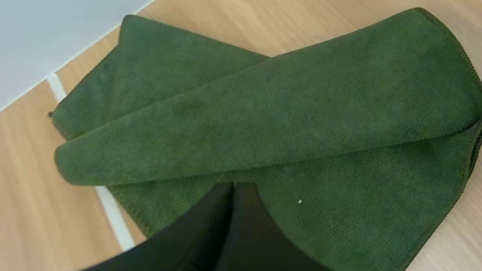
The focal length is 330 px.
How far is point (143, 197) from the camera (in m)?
0.28
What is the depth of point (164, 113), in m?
0.28
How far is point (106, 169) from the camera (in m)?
0.28
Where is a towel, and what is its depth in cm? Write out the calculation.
Location: (316, 107)
Endpoints: (104, 58), (464, 187)
Apparent span = √((464 - 104)² + (187 - 58)²) = 382 px
Real span ≈ 33.8 cm
Depth = focal length × real span / apparent span = 330 × 33.8 / 382 = 29.2 cm
